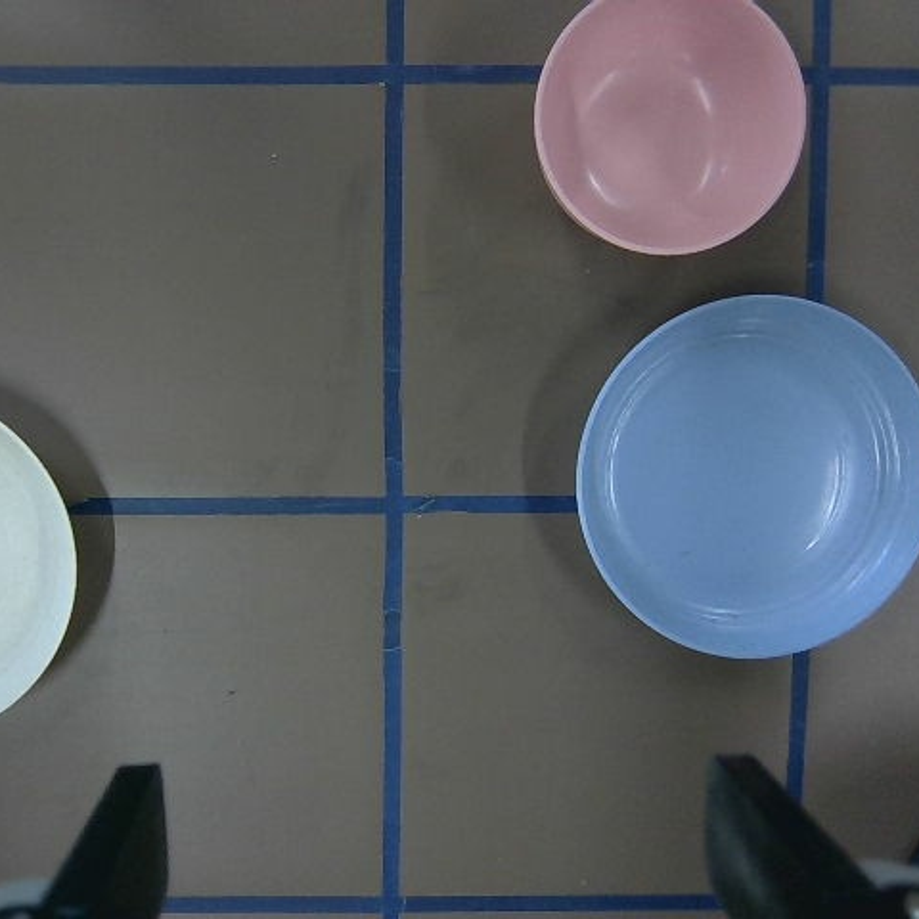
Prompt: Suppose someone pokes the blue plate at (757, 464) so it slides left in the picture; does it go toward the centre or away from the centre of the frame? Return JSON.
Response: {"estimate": "toward the centre"}

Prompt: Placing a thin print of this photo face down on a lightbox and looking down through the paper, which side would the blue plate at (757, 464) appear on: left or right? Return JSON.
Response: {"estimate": "left"}

